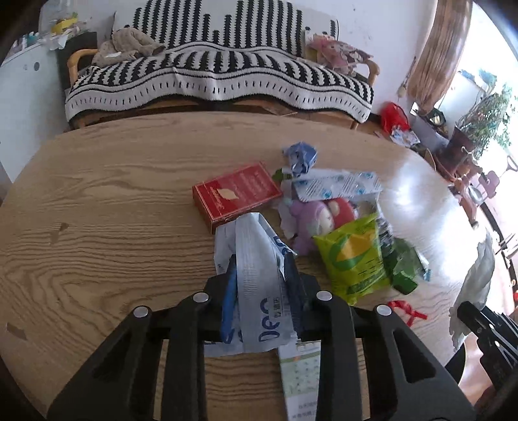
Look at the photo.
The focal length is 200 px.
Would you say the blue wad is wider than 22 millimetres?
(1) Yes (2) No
1
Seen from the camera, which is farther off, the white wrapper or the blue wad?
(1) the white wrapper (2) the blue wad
2
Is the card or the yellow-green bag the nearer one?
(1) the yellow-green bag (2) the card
2
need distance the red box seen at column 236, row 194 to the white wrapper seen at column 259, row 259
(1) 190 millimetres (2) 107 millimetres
2
